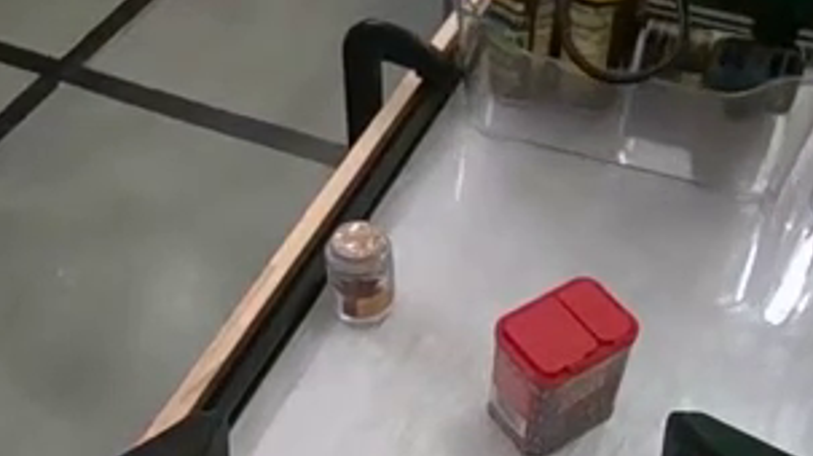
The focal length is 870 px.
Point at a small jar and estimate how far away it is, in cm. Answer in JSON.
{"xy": [360, 248], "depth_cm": 51.4}
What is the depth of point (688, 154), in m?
0.63
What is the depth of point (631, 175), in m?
0.62
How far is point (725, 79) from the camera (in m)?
0.55
